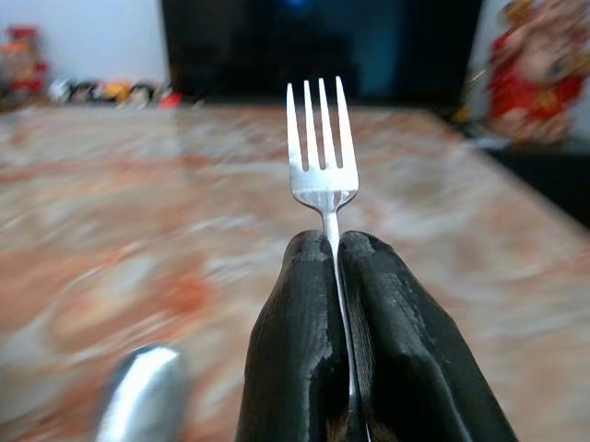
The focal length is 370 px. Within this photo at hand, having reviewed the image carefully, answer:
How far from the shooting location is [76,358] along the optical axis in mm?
211

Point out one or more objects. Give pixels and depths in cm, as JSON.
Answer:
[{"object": "fork", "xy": [324, 182], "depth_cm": 12.1}]

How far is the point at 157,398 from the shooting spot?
0.166m

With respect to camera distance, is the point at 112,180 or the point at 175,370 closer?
the point at 175,370

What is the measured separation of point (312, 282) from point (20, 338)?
23.8 centimetres

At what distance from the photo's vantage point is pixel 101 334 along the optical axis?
0.227m

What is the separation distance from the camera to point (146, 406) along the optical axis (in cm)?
16.1

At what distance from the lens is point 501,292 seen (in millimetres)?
267

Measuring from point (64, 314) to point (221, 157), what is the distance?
1.037 ft

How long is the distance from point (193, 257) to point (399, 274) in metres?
0.250

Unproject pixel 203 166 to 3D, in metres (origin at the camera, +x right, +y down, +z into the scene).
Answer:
(-0.120, -0.067, 0.485)

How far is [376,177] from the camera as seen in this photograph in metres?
0.461

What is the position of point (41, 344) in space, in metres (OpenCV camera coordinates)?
(-0.151, 0.075, 0.221)

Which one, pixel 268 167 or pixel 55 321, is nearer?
pixel 55 321

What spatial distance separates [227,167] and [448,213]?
0.271 m

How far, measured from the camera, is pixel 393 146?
58.0 cm

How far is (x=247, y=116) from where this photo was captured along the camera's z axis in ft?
2.682

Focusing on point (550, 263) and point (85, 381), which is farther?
point (550, 263)
